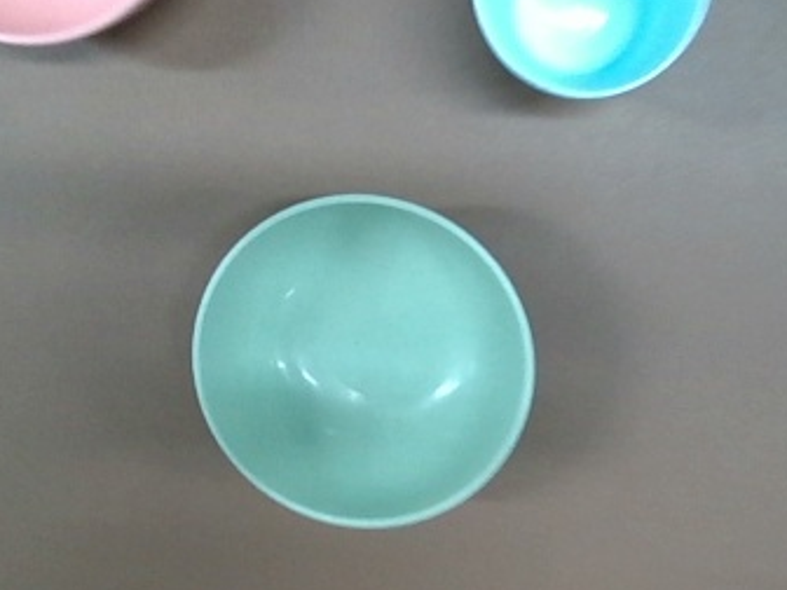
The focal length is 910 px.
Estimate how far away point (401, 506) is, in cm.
38.0
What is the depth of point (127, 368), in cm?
42.3
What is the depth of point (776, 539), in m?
0.425
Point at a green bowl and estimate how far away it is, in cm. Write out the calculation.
Position in the image: (361, 338)
Endpoints: (193, 361), (532, 361)
Size in the image = 532 - 193 = 339 px
True size ≈ 13.9 cm
Distance from the camera = focal length * true size / size in the image = 910 * 13.9 / 339 = 37.3 cm
